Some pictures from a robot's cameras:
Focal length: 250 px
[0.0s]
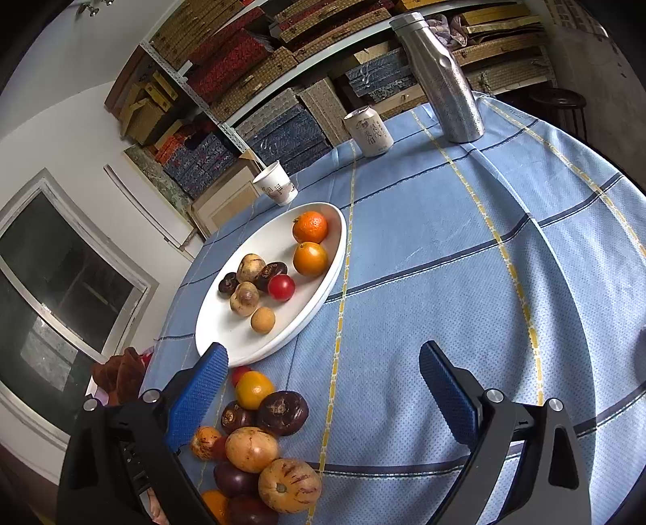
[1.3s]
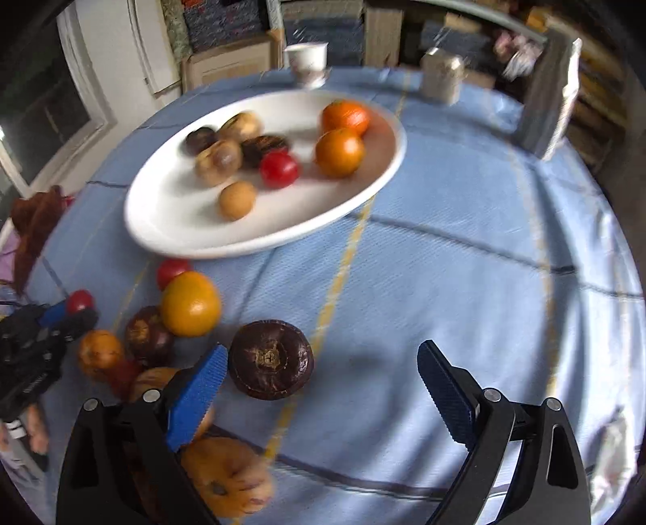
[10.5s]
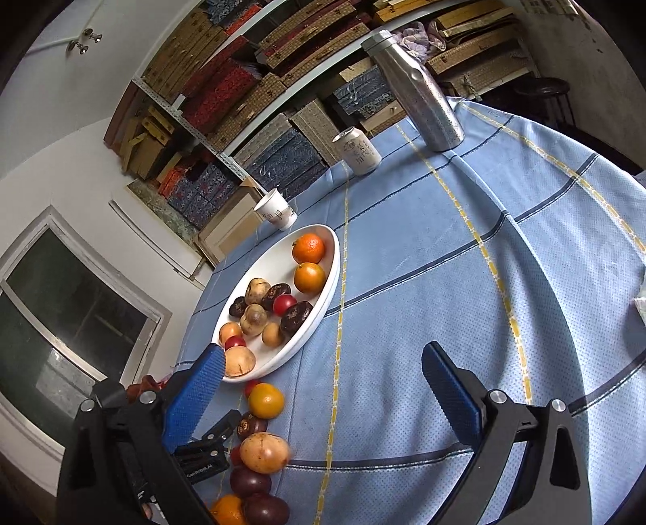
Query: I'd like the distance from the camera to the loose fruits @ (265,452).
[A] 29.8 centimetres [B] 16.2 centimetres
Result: [B] 16.2 centimetres
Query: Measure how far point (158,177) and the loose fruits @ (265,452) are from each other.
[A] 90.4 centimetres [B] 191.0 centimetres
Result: [B] 191.0 centimetres
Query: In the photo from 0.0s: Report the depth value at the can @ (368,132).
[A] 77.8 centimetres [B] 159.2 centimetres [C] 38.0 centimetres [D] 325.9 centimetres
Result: [C] 38.0 centimetres
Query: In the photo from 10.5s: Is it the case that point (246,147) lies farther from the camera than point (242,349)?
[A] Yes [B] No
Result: [A] Yes
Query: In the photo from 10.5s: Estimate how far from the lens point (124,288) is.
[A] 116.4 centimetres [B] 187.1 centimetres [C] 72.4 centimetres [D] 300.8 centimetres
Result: [A] 116.4 centimetres
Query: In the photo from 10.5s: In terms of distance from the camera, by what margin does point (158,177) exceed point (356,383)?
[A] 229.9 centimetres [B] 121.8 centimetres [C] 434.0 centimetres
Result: [B] 121.8 centimetres
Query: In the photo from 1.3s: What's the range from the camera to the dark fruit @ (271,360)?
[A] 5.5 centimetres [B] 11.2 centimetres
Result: [B] 11.2 centimetres
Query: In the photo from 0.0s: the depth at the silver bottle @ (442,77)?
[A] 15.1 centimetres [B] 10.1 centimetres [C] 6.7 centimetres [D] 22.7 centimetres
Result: [D] 22.7 centimetres
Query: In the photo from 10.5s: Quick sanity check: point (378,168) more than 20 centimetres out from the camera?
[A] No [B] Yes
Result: [B] Yes
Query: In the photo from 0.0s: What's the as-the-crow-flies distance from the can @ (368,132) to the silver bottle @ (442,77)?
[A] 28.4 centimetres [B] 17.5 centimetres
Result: [B] 17.5 centimetres
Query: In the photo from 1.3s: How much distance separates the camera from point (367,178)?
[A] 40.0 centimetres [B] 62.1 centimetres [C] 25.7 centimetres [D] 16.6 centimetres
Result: [D] 16.6 centimetres
